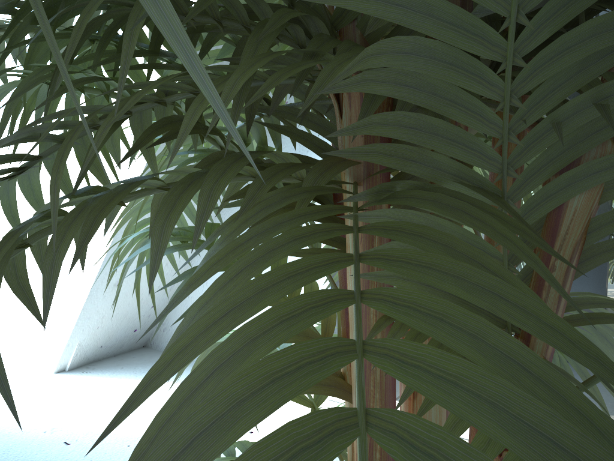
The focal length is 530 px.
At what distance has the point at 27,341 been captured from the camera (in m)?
2.21

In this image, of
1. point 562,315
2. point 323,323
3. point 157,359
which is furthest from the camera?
point 157,359

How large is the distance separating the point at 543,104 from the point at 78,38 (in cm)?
20

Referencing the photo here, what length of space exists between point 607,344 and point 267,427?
129 cm

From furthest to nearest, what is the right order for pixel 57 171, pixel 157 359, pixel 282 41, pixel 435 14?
pixel 157 359 > pixel 282 41 > pixel 57 171 > pixel 435 14

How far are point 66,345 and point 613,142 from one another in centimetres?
214

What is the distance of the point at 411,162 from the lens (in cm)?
25

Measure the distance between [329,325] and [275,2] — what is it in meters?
0.34

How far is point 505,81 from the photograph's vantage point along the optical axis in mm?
211

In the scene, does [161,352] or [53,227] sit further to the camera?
[161,352]

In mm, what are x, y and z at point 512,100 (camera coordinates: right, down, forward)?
(84, -53, 217)

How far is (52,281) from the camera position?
0.25 metres

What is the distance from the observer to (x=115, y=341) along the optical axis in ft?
7.40

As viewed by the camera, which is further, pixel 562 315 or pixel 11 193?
pixel 11 193

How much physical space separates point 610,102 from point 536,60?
4 centimetres

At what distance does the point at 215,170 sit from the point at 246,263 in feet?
0.27

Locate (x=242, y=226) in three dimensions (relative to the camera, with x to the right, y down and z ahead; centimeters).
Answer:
(-3, 0, 24)

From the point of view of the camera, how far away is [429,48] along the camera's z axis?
21 cm

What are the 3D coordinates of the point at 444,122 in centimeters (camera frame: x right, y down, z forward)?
(6, -5, 23)

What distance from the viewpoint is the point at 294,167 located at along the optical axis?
290 millimetres

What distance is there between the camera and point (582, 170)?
0.24 metres

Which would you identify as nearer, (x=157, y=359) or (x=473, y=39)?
(x=473, y=39)

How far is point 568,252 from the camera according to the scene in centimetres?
26
